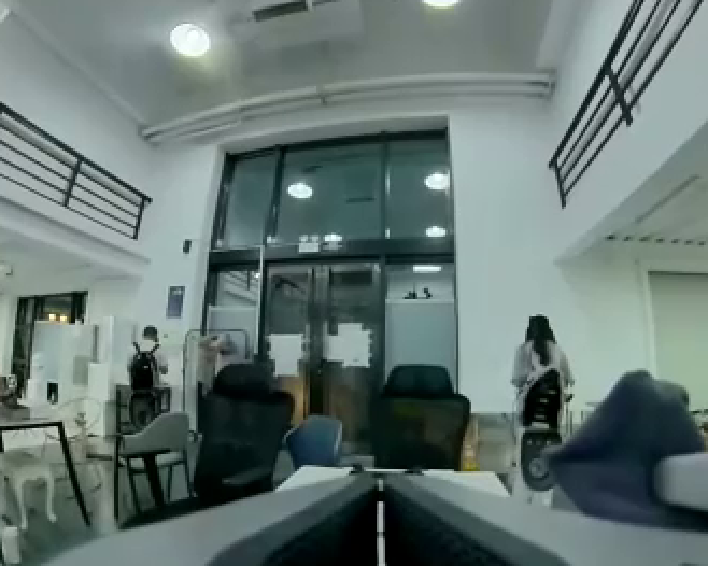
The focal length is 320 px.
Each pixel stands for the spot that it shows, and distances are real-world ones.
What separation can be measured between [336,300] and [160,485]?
3159 mm

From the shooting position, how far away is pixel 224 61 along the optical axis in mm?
4251

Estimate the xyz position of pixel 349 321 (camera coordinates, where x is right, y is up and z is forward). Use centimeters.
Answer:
(-5.9, -49.1, 410.7)

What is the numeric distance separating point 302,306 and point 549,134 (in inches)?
164.88

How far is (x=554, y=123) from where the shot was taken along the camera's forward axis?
3.772 m

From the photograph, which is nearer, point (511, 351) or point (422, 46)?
point (511, 351)

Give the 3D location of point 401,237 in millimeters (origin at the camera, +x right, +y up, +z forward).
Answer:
(621, 606, 4270)

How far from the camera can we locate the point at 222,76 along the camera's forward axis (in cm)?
454.2

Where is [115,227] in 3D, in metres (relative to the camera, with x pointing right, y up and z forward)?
(-3.533, 0.887, 4.294)

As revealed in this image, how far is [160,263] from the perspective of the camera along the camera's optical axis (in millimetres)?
4545

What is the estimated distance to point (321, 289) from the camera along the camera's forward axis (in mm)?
4272

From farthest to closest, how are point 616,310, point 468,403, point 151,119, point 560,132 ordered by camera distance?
point 151,119
point 560,132
point 616,310
point 468,403

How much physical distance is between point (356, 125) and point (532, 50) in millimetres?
2728

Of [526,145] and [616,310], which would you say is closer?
[616,310]

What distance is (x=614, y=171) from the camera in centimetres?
220.9

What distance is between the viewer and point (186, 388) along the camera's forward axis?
4017mm

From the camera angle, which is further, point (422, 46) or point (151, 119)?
point (151, 119)

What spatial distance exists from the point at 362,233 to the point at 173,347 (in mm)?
3042

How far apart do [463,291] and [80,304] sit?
620.1cm

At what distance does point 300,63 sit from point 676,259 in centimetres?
589.5

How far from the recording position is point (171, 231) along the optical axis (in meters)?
4.647

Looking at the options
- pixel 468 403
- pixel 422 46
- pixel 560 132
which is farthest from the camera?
pixel 422 46

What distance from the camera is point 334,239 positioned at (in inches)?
170.57
